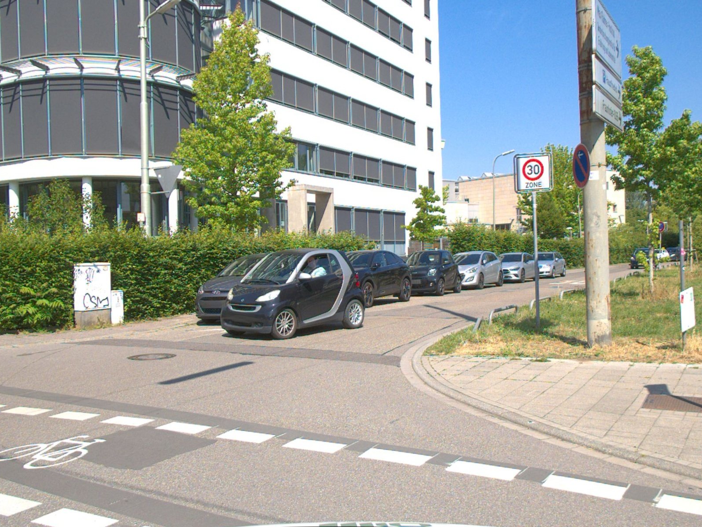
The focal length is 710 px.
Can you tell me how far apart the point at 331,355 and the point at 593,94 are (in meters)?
4.80

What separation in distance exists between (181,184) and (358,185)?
17384mm

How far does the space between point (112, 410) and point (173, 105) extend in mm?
19227

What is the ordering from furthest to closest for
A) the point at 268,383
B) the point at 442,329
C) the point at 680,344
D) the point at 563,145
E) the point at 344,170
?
the point at 563,145 > the point at 344,170 > the point at 442,329 > the point at 680,344 > the point at 268,383

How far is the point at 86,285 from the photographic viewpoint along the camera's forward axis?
1533cm

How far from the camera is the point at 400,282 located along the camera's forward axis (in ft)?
70.0

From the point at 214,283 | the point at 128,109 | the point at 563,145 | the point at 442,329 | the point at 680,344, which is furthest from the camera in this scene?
the point at 563,145

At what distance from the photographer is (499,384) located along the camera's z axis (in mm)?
7427

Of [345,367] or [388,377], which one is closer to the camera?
[388,377]

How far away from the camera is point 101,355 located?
10274mm

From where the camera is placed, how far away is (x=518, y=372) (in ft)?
26.6

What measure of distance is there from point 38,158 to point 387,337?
673 inches

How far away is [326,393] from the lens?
7.22 metres

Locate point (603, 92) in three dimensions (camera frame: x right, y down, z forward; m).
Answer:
(3.38, -2.18, 9.53)

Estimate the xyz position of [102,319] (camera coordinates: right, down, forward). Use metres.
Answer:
(-5.48, 1.18, 15.54)

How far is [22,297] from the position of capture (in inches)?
575

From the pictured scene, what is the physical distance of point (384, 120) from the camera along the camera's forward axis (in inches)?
1797

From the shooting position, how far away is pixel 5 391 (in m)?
7.84

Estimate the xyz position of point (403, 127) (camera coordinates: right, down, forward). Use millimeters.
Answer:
(3609, -8862, 48548)

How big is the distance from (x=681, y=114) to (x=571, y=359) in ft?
35.7

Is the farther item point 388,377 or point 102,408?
point 388,377

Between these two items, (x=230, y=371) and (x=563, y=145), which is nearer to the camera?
(x=230, y=371)

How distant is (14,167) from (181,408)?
64.5 feet
